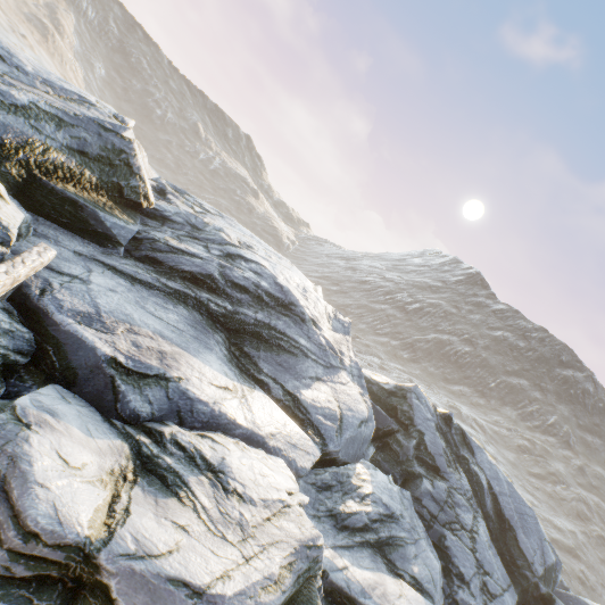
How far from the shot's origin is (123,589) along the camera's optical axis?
533 cm

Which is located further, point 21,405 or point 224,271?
point 224,271

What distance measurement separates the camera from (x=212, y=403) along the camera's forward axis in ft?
33.6

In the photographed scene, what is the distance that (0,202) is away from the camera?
9.02 meters

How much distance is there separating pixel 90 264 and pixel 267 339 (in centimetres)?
692

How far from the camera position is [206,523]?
6907 mm

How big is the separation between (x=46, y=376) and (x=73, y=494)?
4031 mm

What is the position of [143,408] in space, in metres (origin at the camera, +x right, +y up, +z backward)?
(-3.64, -2.45, -8.78)

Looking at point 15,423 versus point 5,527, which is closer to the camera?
point 5,527

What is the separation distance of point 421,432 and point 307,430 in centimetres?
989

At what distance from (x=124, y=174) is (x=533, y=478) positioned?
68808 millimetres

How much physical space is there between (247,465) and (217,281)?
311 inches

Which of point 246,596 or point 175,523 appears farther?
point 175,523

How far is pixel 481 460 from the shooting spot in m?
21.3

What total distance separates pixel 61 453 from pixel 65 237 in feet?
26.4

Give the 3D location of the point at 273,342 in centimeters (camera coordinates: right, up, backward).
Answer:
(-118, -170, -1565)

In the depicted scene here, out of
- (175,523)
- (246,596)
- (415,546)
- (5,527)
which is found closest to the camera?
(5,527)

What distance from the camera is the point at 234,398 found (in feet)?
37.1

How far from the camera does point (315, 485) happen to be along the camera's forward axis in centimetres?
1373

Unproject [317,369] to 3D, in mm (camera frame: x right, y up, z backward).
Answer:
(743, -2969, -16387)

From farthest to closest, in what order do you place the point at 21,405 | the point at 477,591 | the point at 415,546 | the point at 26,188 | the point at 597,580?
the point at 597,580 > the point at 477,591 > the point at 415,546 > the point at 26,188 > the point at 21,405

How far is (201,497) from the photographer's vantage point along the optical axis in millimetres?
7360

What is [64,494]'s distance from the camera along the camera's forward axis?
5.96 meters
